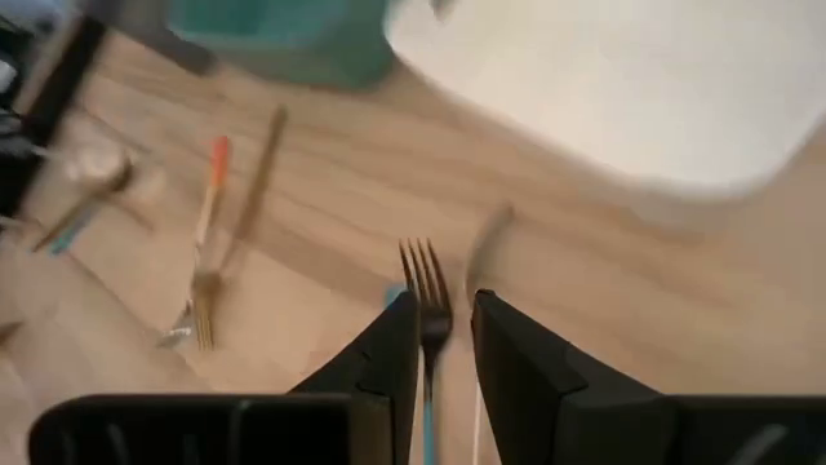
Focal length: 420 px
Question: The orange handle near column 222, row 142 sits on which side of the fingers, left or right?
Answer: left

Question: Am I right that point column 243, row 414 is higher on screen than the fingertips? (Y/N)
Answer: N

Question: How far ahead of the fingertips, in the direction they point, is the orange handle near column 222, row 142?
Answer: 31.3 centimeters

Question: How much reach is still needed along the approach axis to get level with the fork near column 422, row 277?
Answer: 14.3 centimeters

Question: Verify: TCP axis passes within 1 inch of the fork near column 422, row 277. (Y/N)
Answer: N

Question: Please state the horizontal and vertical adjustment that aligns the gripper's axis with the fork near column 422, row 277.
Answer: left by 0.3 centimeters, down by 6.3 centimeters

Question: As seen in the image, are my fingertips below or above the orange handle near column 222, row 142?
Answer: below

